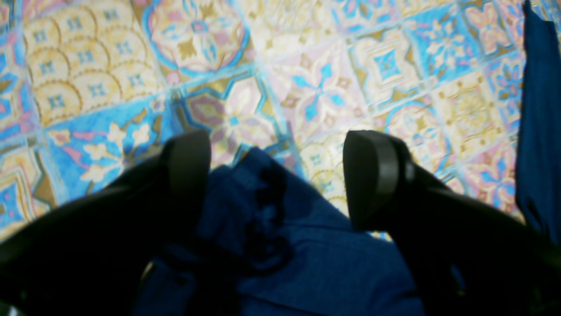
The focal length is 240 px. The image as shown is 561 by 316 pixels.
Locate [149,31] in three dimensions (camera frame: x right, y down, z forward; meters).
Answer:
(-0.114, -0.109, 0.200)

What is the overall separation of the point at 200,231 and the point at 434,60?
0.312m

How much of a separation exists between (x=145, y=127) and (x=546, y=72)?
19.97 inches

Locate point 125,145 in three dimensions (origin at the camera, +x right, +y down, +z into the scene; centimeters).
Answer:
(-12.5, -1.2, 18.5)

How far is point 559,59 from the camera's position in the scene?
1.099ft

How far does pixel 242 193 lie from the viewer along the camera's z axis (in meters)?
0.201

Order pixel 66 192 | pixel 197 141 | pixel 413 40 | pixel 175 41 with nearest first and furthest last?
1. pixel 197 141
2. pixel 66 192
3. pixel 175 41
4. pixel 413 40

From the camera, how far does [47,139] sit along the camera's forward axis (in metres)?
0.173

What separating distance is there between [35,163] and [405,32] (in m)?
0.367

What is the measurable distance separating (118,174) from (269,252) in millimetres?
135

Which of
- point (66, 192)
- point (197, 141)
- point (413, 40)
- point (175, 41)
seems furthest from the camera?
point (413, 40)

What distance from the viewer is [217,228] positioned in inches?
7.55

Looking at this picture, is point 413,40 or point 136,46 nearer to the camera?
point 136,46

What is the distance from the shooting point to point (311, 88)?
23.4 cm

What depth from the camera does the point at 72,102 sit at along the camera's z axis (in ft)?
0.590

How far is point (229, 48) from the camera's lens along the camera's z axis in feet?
0.709

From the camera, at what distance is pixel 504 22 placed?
317 millimetres

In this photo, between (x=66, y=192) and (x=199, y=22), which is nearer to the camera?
(x=66, y=192)

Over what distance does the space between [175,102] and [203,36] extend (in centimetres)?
6.6

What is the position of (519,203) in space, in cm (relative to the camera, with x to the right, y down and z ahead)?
(28.6, 5.2, 28.6)

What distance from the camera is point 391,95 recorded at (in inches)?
10.15

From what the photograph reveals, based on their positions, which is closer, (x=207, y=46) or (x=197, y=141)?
(x=197, y=141)

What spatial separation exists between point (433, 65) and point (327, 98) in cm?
14.5
